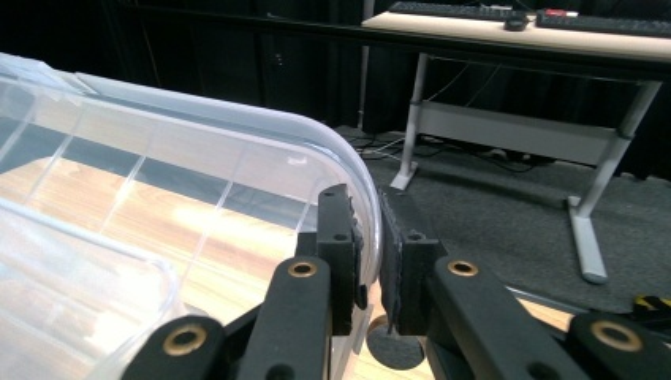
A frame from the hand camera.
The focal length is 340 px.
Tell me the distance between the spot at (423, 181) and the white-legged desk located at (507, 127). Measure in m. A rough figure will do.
0.4
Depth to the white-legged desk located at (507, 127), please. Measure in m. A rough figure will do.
1.4
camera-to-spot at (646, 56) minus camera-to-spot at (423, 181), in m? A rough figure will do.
-0.9
